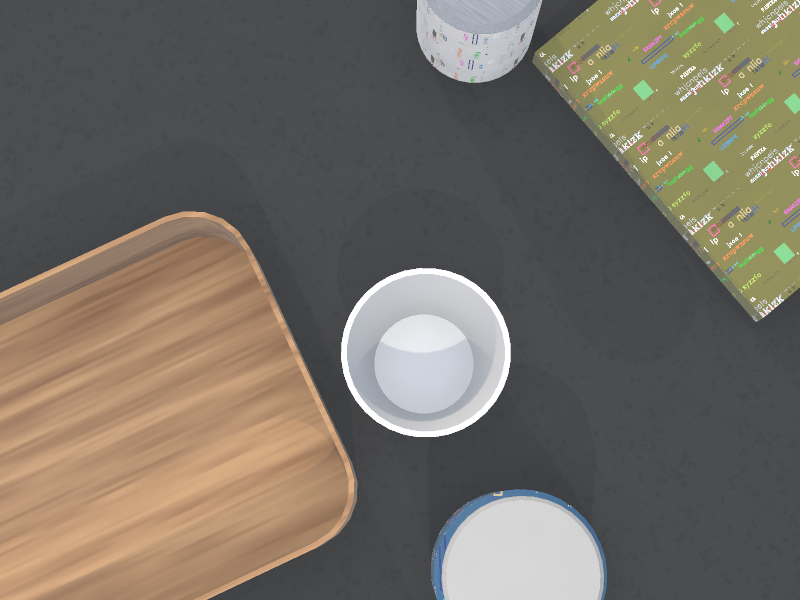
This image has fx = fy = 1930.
### For a two-finger grasp, how wide is the cup at pixel x=425, y=352? Answer in cm. A rough figure will do. Number only.
9

### Range to the cup at pixel x=425, y=352? Answer in cm. A rough figure will do. Number only.
108

